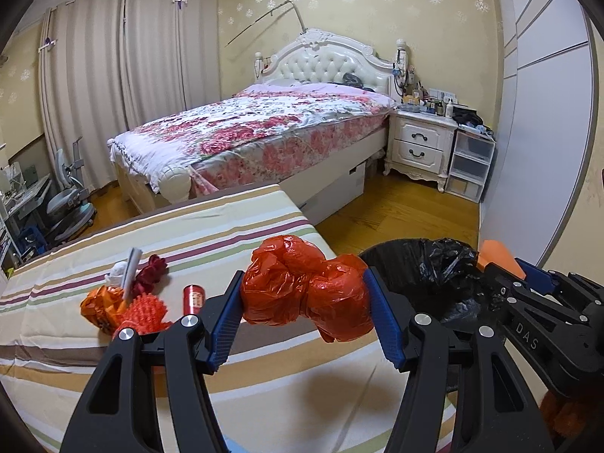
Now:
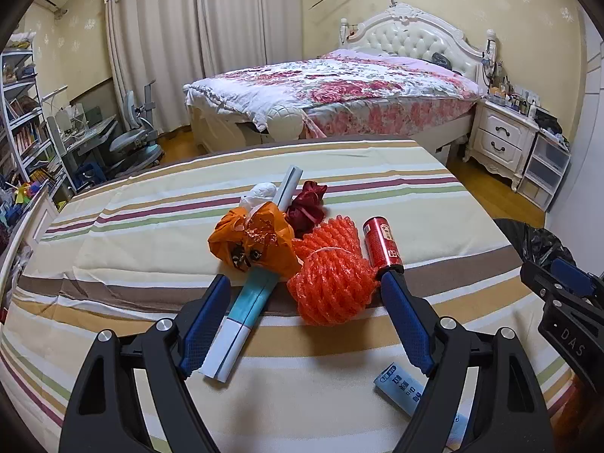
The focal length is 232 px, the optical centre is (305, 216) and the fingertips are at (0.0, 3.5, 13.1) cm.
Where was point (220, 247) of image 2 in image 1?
[90, 318]
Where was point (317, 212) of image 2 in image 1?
[160, 282]
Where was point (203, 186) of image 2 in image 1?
[97, 261]
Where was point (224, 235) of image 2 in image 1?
[85, 310]
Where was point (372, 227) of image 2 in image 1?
[186, 295]
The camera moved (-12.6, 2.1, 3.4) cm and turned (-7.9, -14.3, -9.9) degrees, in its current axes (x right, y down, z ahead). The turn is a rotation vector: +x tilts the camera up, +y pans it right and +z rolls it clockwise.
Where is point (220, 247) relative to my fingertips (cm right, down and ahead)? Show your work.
Match in image 1: (90, 318)
Lens distortion: too large to triangulate
Depth by eye ≈ 17.6 cm
Right of the camera ≈ -6.8 cm
Down from the camera ≈ 2.5 cm
Offset = (right, down, depth) − fingertips = (-6.8, 2.5, 17.6) − (0.0, 3.5, 13.1) = (-6.8, -1.0, 4.5) cm
Would closing now pinch that exact spot? no
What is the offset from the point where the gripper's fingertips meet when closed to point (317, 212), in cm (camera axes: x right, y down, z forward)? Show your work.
Match in image 1: (160, 282)
Lens distortion: too large to triangulate
Depth by eye ≈ 19.8 cm
Right of the camera = (x − centre x) × depth ÷ focal length = (317 − 305) × 19.8 ÷ 232 = 1.0 cm
Down from the camera = (y − centre y) × depth ÷ focal length = (212 − 216) × 19.8 ÷ 232 = -0.3 cm
Offset = (right, down, depth) − fingertips = (1.0, -0.3, 19.8) − (0.0, 3.5, 13.1) = (1.0, -3.8, 6.7) cm
Would closing now pinch that exact spot? no
